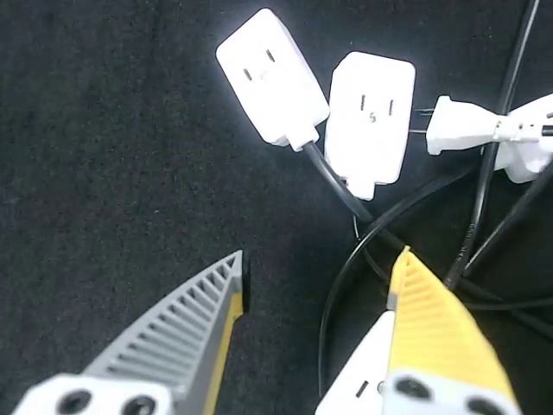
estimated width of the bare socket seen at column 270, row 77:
3.1cm
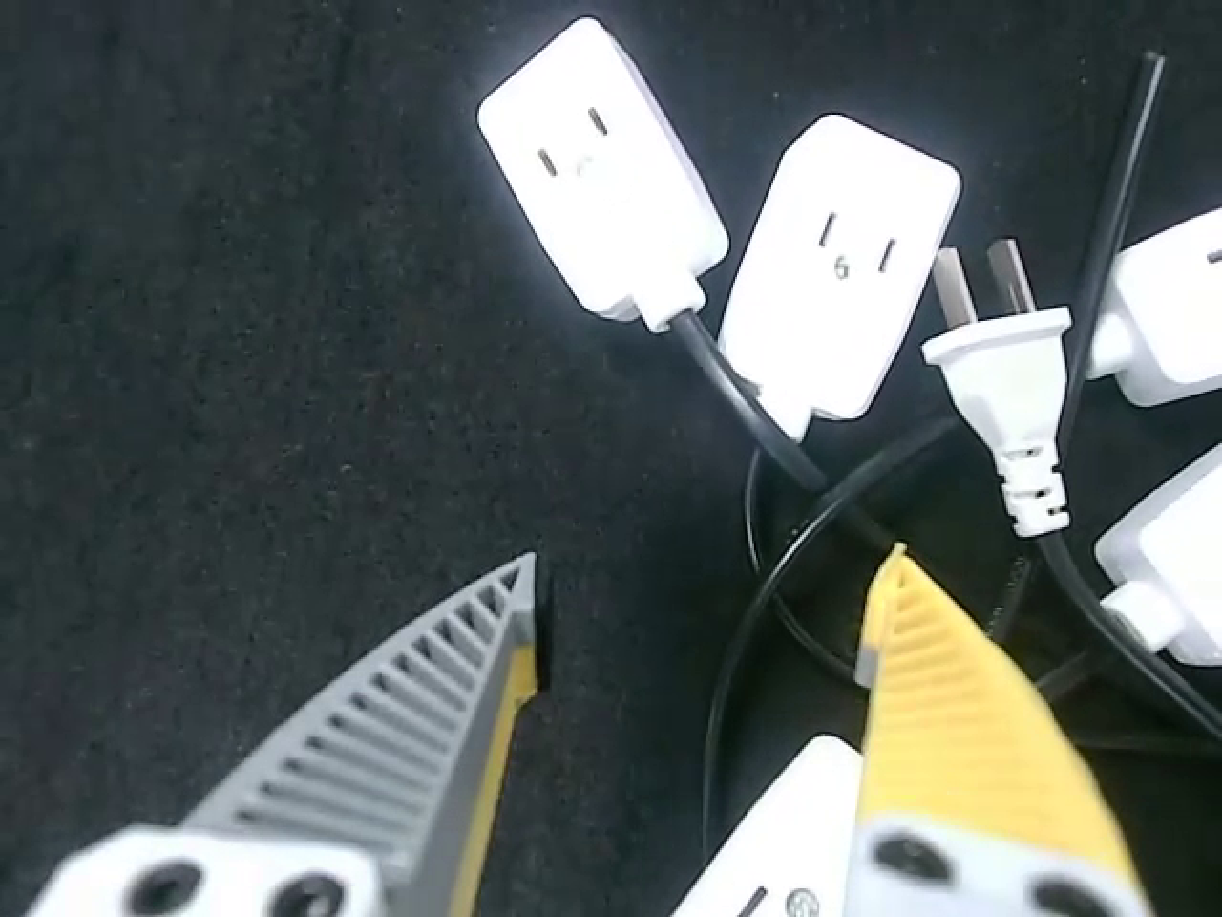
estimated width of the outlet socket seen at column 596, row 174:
3.1cm
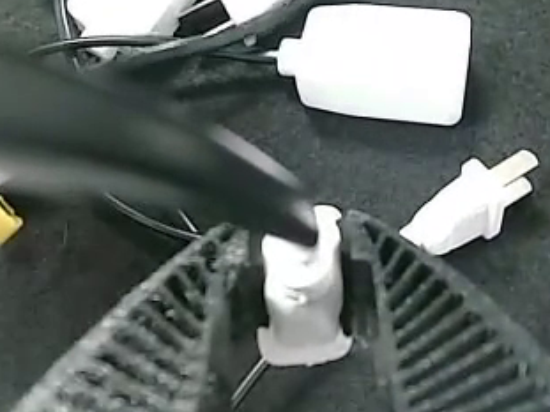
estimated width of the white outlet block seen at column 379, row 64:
3.2cm
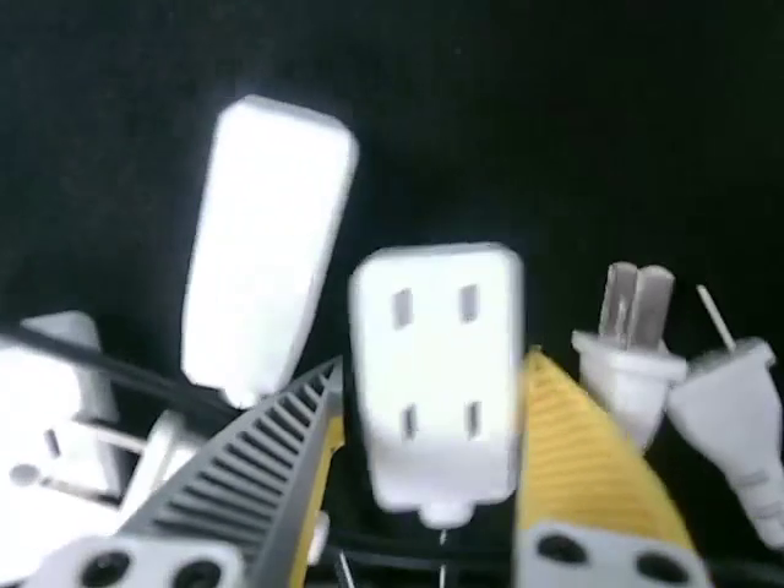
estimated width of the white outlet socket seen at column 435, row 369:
3.0cm
